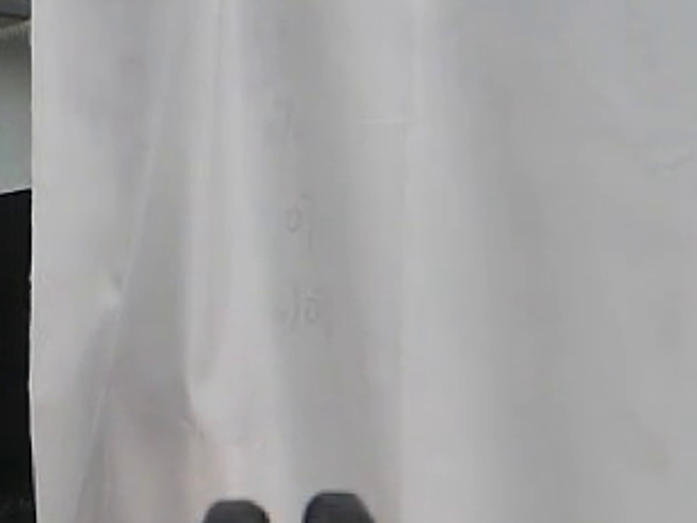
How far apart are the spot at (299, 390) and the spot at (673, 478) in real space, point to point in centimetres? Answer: About 30.4 cm.
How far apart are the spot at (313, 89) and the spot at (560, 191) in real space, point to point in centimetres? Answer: About 21.3 cm.
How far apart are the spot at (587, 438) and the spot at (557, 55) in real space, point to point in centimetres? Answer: About 26.1 cm.
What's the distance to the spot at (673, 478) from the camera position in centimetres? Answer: Roughly 75.1 cm.
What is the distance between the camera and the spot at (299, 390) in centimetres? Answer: The depth is 91.8 cm.
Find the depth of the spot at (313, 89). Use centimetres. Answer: That's 87.8 cm.
